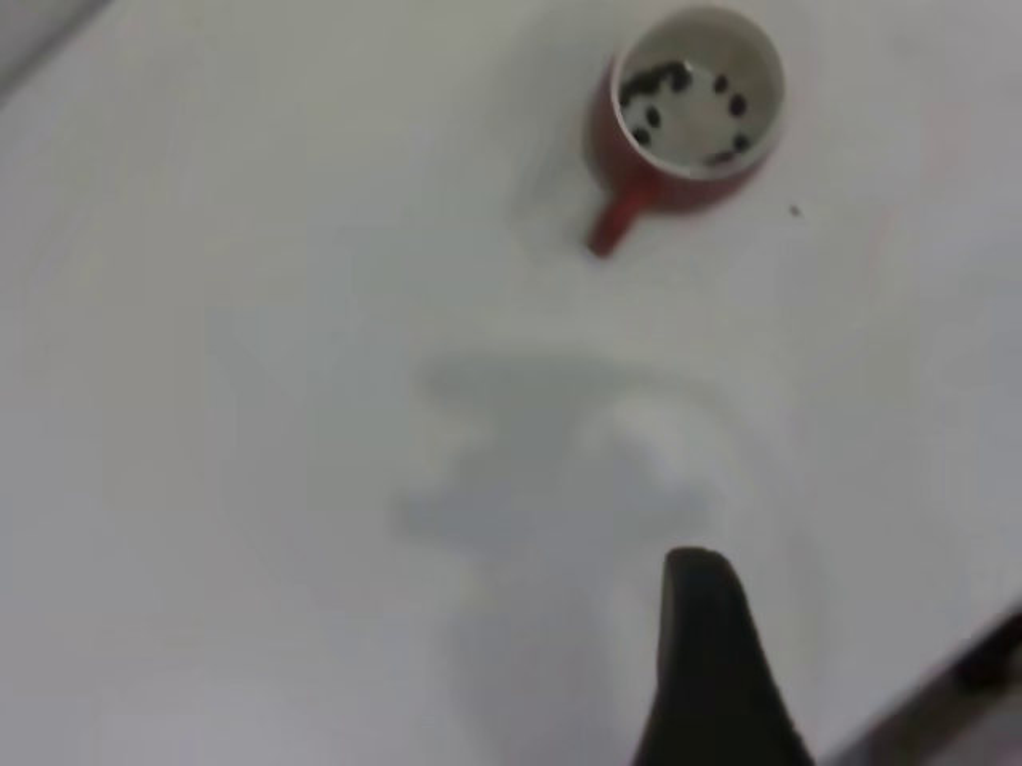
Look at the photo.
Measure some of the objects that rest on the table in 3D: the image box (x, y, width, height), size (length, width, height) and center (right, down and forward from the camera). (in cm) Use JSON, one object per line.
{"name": "red mug", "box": [589, 6, 197, 251], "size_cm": [11.2, 8.9, 5.2], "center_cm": [7.8, -12.9, 49.3]}

